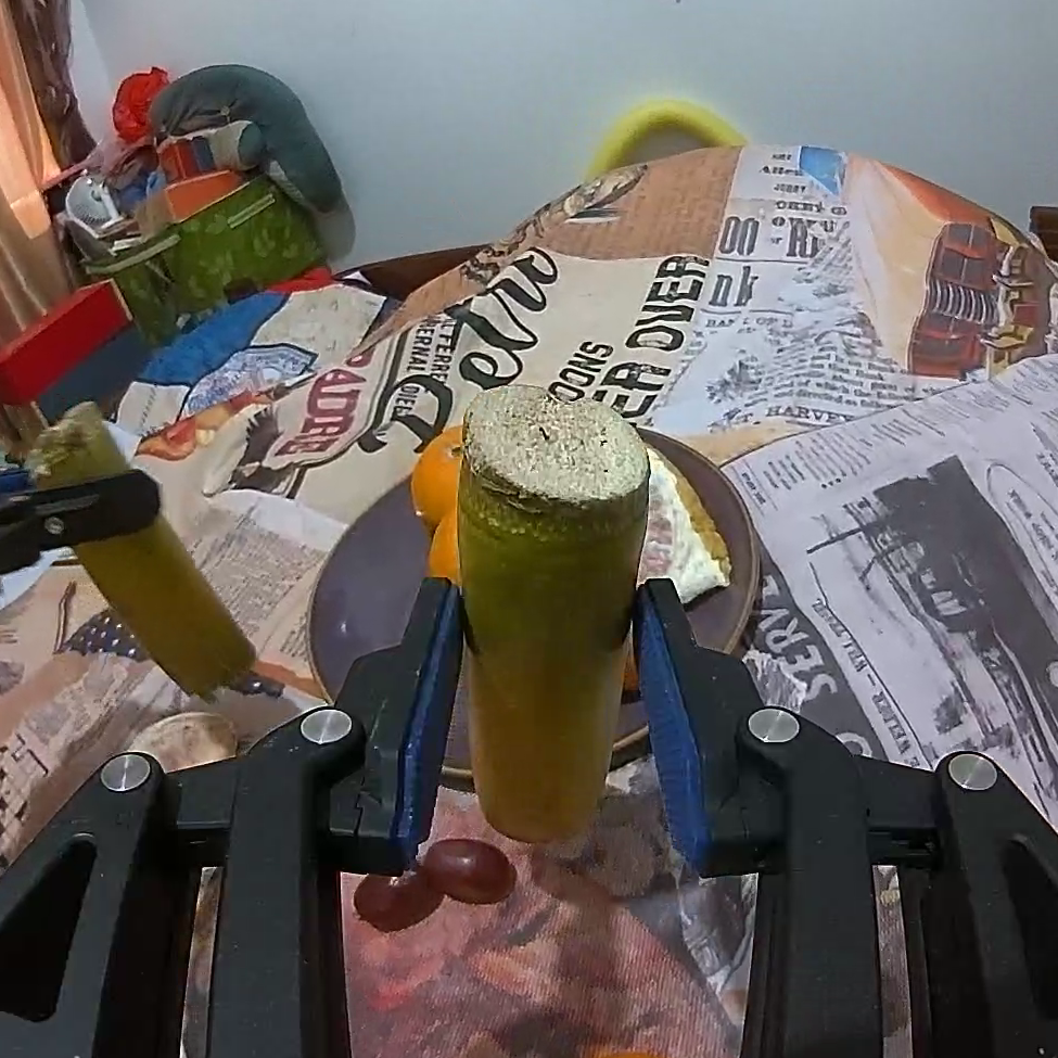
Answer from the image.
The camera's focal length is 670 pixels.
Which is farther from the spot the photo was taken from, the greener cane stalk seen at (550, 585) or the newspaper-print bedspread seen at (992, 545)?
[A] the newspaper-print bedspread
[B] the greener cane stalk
A
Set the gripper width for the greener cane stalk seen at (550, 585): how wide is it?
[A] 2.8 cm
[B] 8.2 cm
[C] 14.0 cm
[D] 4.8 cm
A
